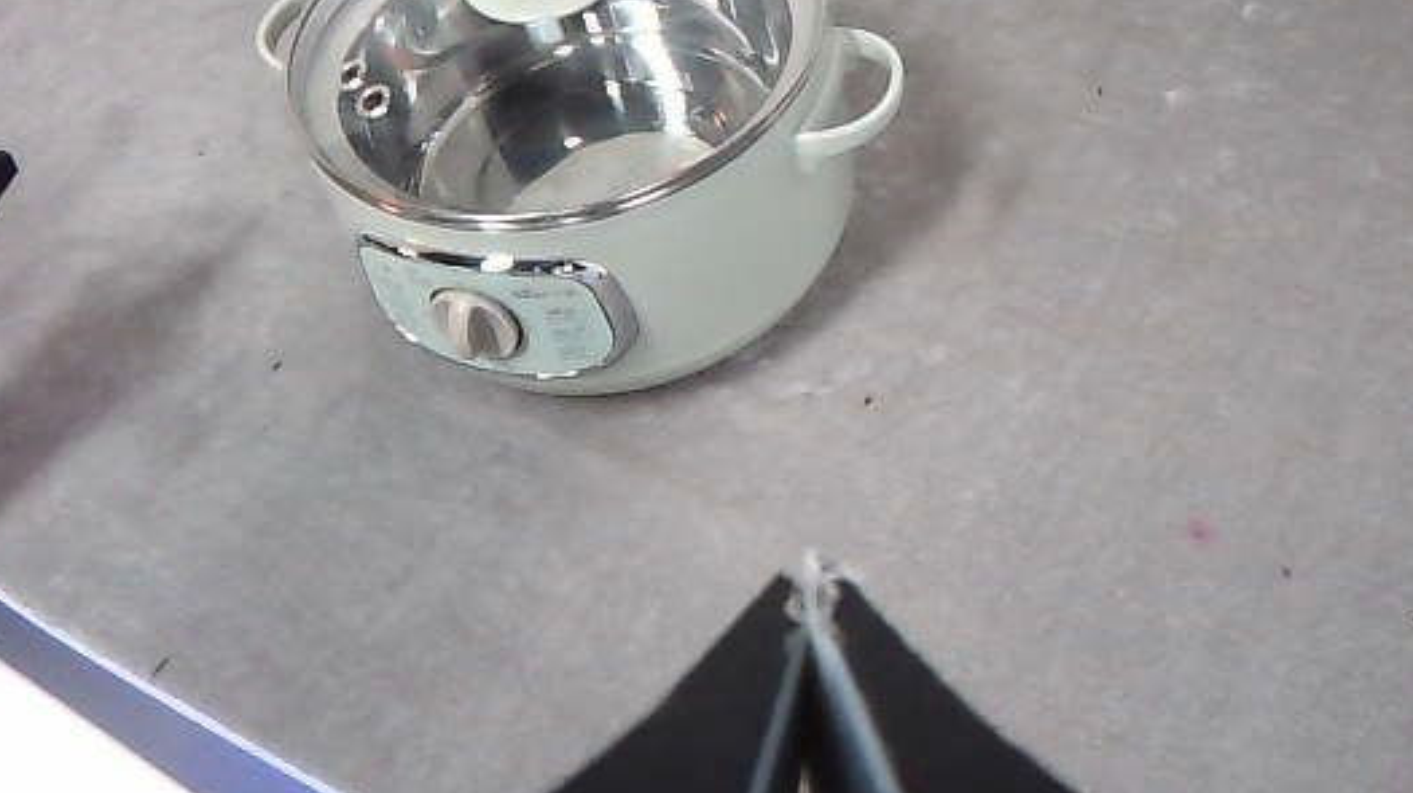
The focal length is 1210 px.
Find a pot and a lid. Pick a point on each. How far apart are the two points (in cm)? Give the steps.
Pot: at (565, 87), depth ≈ 61.8 cm
Lid: at (511, 76), depth ≈ 60.5 cm
Offset across the image ≈ 2.4 cm
Depth offset = 61.8 - 60.5 = 1.3 cm
Total distance = √(offset across the image² + depth offset²) = √(2.4² + 1.3²) = 2.7 cm
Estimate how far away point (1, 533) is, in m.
0.562
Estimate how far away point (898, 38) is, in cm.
69.8
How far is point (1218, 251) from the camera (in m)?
0.590
